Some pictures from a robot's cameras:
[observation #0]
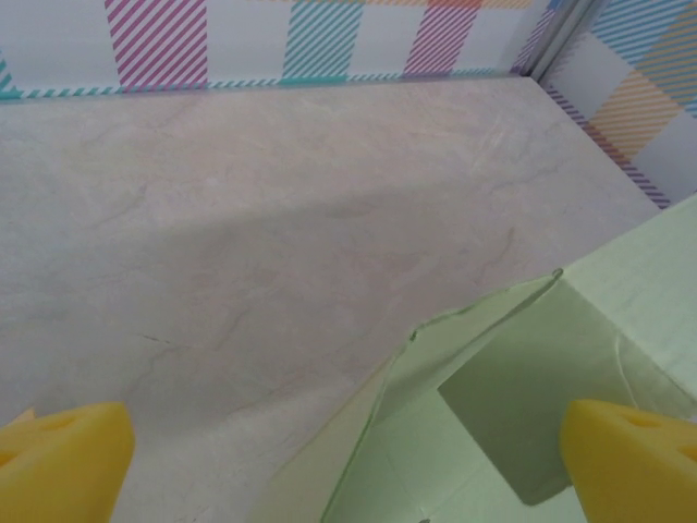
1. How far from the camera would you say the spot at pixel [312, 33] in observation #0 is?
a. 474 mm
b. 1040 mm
a. 474 mm
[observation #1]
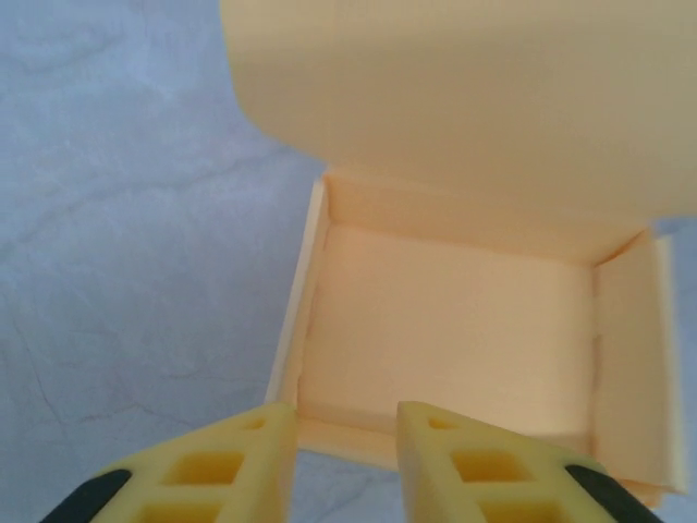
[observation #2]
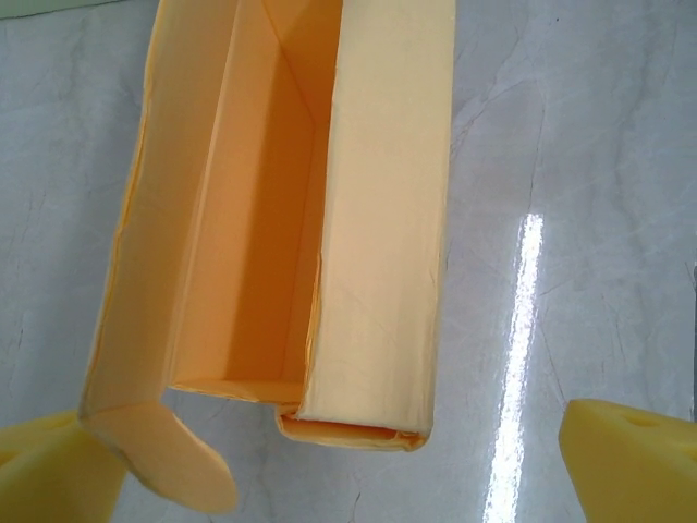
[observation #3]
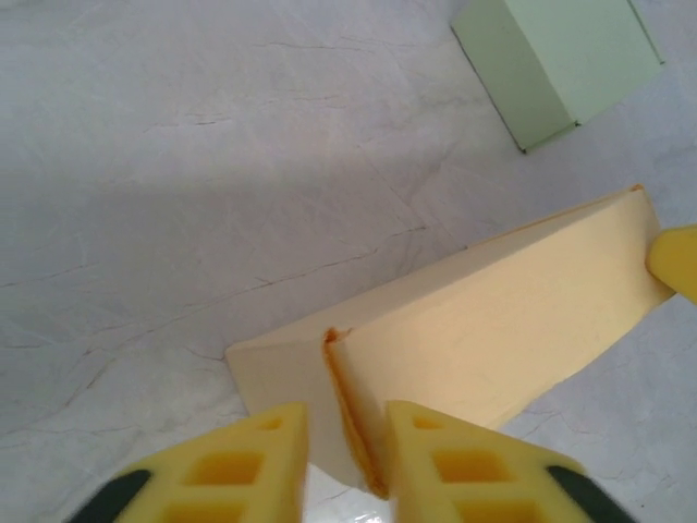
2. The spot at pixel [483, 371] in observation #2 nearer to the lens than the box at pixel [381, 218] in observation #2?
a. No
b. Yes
a. No
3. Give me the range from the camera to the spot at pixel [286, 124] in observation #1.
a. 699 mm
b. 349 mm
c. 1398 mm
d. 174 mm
d. 174 mm
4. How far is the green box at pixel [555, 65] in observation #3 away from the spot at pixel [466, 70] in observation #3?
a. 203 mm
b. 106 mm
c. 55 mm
c. 55 mm
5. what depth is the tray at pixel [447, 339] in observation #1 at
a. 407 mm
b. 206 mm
b. 206 mm
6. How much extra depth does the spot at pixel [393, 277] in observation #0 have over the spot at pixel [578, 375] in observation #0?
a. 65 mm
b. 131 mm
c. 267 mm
c. 267 mm
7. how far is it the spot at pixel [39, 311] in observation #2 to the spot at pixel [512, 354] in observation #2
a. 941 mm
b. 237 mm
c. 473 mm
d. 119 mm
b. 237 mm
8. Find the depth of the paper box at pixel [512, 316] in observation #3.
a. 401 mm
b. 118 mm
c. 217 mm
b. 118 mm
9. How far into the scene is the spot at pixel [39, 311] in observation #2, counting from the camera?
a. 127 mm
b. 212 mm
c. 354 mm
b. 212 mm
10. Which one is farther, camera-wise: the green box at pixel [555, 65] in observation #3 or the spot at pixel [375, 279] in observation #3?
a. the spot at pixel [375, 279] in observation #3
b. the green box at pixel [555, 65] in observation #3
b. the green box at pixel [555, 65] in observation #3
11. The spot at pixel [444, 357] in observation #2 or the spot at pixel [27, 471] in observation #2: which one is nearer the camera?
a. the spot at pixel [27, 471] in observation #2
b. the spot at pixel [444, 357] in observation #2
a. the spot at pixel [27, 471] in observation #2
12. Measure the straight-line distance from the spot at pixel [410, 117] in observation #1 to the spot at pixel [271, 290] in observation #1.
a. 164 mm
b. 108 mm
b. 108 mm
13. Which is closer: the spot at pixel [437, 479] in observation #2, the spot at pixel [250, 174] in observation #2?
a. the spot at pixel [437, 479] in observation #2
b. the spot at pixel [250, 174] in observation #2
b. the spot at pixel [250, 174] in observation #2
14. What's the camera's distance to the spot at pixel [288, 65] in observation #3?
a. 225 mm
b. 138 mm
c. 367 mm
a. 225 mm
